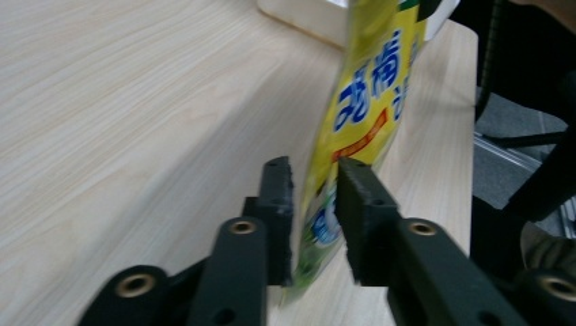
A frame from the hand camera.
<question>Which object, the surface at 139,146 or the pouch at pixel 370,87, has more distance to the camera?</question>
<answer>surface at 139,146</answer>
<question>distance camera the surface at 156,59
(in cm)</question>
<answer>28.7</answer>
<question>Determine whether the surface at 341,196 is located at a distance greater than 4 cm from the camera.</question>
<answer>Yes</answer>
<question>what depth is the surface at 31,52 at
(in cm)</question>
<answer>25.7</answer>
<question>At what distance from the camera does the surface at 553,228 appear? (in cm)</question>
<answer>123.3</answer>
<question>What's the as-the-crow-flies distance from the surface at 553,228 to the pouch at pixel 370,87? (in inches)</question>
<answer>62.2</answer>
